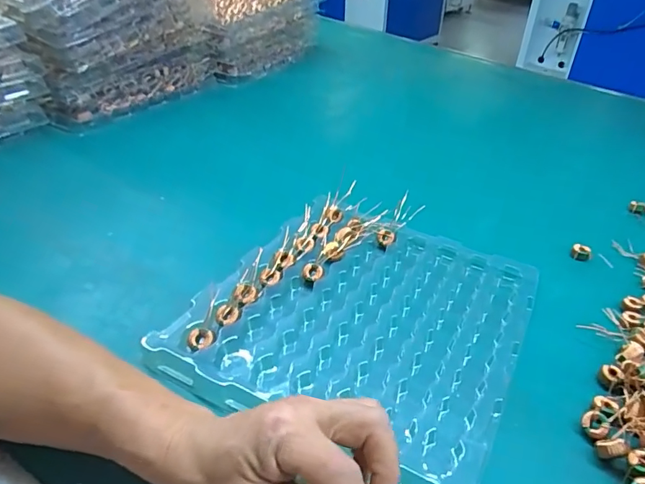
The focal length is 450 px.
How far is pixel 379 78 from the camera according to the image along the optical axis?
124.3 cm

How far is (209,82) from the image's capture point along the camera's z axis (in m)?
0.941

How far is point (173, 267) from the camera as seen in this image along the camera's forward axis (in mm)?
512

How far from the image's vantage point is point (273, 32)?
0.984 m

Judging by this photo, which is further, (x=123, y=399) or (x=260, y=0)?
(x=260, y=0)

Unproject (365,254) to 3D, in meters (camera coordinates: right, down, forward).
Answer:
(0.053, 0.015, 0.523)

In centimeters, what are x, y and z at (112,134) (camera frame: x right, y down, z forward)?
(-31.5, -16.5, 76.6)

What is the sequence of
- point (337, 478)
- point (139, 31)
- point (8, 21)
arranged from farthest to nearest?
1. point (139, 31)
2. point (8, 21)
3. point (337, 478)

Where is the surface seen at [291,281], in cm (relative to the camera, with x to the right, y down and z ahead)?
(-2.7, 4.1, 47.5)

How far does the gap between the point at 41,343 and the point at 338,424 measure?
21.7cm

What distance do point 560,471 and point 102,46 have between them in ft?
2.666

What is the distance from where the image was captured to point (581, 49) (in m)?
2.170

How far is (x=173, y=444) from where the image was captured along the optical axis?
0.281 metres

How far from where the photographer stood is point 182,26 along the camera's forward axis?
2.777 ft

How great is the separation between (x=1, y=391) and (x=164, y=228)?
0.269 meters

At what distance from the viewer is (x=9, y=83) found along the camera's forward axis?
687 millimetres

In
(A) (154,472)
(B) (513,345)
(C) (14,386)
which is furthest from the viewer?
(B) (513,345)

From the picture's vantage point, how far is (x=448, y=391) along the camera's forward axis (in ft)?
1.156

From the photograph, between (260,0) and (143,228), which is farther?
(260,0)

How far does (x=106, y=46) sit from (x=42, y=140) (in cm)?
17.1

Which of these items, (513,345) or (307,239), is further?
(307,239)

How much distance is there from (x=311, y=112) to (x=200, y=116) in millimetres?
210

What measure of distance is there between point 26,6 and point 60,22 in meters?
0.038
